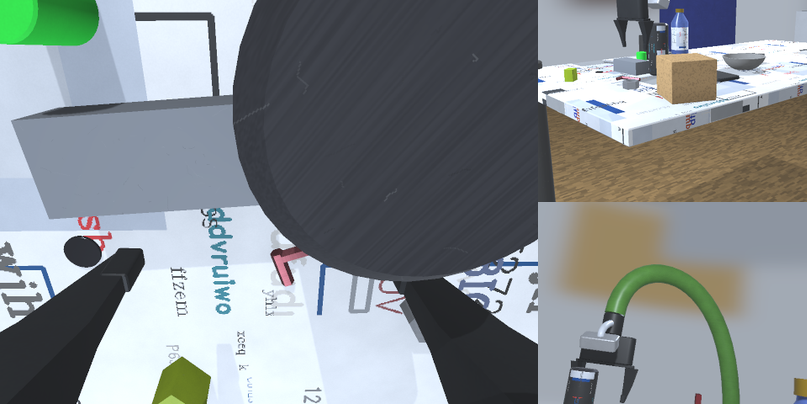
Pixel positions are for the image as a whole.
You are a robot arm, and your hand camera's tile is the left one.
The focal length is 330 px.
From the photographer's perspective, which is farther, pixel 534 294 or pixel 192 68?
pixel 534 294

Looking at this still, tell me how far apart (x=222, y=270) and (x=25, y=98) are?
0.140 meters

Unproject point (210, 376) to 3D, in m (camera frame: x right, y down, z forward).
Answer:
(-0.044, 0.131, 0.250)

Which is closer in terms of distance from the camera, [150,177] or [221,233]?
[150,177]

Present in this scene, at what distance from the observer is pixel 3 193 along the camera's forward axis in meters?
0.187

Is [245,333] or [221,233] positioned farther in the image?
[245,333]

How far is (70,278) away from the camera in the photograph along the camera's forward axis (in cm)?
21.2

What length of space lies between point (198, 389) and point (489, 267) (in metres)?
0.212

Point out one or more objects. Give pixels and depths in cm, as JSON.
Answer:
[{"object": "coin", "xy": [82, 251], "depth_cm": 20.1}, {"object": "cylinder", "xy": [48, 22], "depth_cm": 11.8}, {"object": "can", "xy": [392, 130], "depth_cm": 4.0}, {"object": "block", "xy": [135, 157], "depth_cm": 14.3}]

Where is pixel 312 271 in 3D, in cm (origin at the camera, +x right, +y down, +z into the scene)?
(2.8, 4.4, 21.1)

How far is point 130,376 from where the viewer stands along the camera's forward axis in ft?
0.818

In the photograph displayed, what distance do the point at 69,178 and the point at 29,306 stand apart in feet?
0.427

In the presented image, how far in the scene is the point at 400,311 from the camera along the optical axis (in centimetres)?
22.5

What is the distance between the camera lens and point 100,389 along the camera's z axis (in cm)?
25.5

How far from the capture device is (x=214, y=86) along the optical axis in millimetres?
164

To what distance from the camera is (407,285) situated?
0.346 feet

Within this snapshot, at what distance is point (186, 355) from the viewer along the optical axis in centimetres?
24.1

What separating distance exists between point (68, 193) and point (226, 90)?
0.088 m
